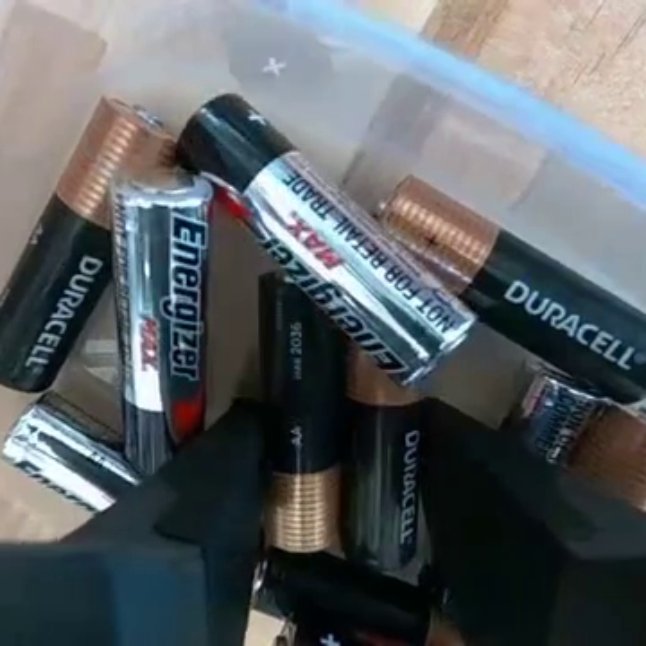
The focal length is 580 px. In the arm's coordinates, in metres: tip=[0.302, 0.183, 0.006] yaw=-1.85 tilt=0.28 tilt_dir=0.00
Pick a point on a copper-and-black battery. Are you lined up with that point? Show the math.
Copper-and-black battery: pixel (300, 340)
Spot straight below the gripper: (344, 428)
Error right in the image ≈ -0.007 m
Error up in the image ≈ 0.019 m
Image right, in the arm's axes = (cos(yaw), sin(yaw)) = (cos(-1.85), sin(-1.85)) = (-0.276, -0.961)
Image up, in the arm's axes = (-sin(yaw), cos(yaw)) = (0.961, -0.276)
Move = error right × image right + error up × image up = -0.007 × (-0.276, -0.961) + 0.019 × (0.961, -0.276) = (0.020, 0.001) m
New position = tip + move = (0.302, 0.183) + (0.020, 0.001) = (0.322, 0.184) m
Length of the move = √(0.020² + 0.001²) = 0.02002 m
Lined up (within 0.02 m)? 0.02002 ≥ 0.02, so no
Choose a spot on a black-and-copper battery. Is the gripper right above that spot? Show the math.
Black-and-copper battery: pixel (584, 331)
Spot straight below the gripper: (344, 428)
Error right in the image ≈ 0.035 m
Error up in the image ≈ 0.019 m
Image right, in the arm's axes = (cos(yaw), sin(yaw)) = (cos(-1.85), sin(-1.85)) = (-0.276, -0.961)
Image up, in the arm's axes = (-sin(yaw), cos(yaw)) = (0.961, -0.276)
Move = error right × image right + error up × image up = 0.035 × (-0.276, -0.961) + 0.019 × (0.961, -0.276) = (0.009, -0.039) m
New position = tip + move = (0.302, 0.183) + (0.009, -0.039) = (0.311, 0.144) m
Length of the move = √(0.009² + (-0.039)²) = 0.040 m
Lined up (within 0.02 m)? 0.040 ≥ 0.02, so no
